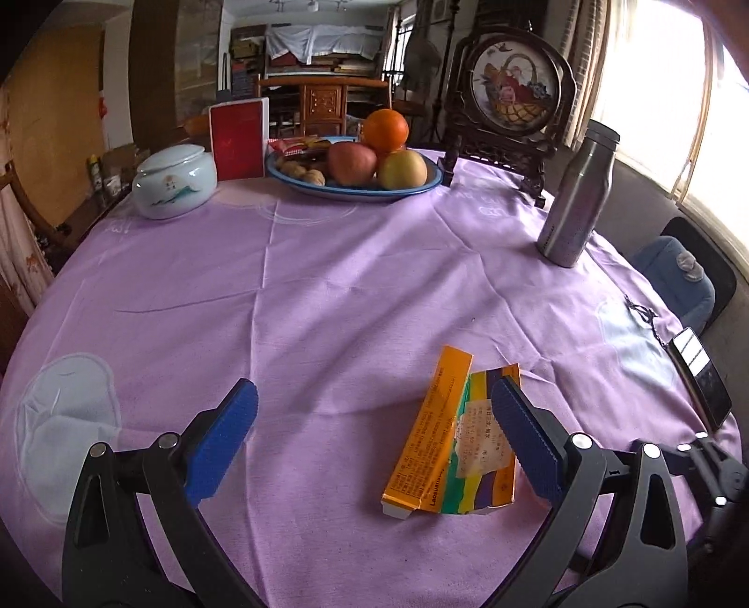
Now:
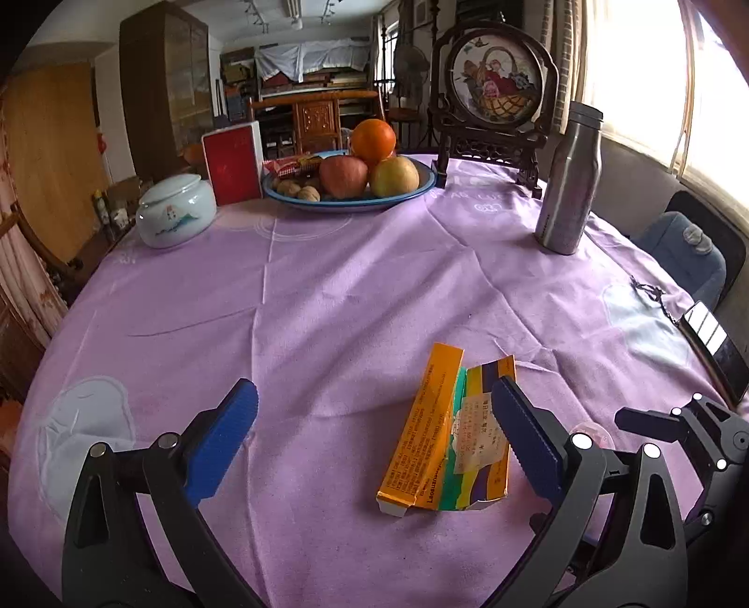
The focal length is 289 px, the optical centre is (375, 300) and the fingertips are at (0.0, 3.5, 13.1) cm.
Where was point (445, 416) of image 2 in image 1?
[452, 420]
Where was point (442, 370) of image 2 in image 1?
[451, 374]
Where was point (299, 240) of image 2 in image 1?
[302, 224]
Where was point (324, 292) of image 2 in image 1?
[328, 281]
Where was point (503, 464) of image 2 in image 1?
[509, 471]
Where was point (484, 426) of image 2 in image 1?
[488, 432]
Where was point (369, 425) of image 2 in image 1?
[372, 425]
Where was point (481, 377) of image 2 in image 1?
[486, 383]
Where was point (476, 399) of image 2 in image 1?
[480, 404]
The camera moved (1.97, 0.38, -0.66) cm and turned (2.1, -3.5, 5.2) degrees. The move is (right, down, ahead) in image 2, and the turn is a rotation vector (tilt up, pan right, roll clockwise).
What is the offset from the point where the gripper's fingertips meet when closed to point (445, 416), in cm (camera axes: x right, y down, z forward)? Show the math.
Match in image 1: (452, 420)
Lens distortion: too large to triangulate
Estimated depth ≈ 14.9 cm
Right of the camera ≈ 3.9 cm
Down from the camera ≈ 6.5 cm
From the fingertips = (right, down, depth) - fingertips = (3.9, 6.5, 14.9) - (0.0, 3.5, 13.1) = (3.9, 3.0, 1.8) cm
If I closed now, would that point be between the fingertips? no
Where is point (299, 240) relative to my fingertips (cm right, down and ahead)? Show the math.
Match in image 1: (302, 224)
Lens distortion: small
Corrected for the turn = (302, 224) rotated by (-2.1, 3.5, -5.2) degrees = (315, 242)
Shift in x = 315 - 299 = 16 px
Pixels from centre = 315 - 375 = -60 px
Depth = (focal length * move right - pixels from centre * move ahead) / shift = (289 * 1.97 - (-60) * (-0.66)) / 16 = (569.33 - 39.6) / 16 = 529.73 / 16 = 33.1 cm
Right of the camera ≈ -9.0 cm
Down from the camera ≈ -7.2 cm
From the fingertips = (right, down, depth) - fingertips = (-9.0, -7.2, 33.1) - (0.0, 3.5, 13.1) = (-9.0, -10.7, 20.0) cm
If I closed now, would that point be between the fingertips? no
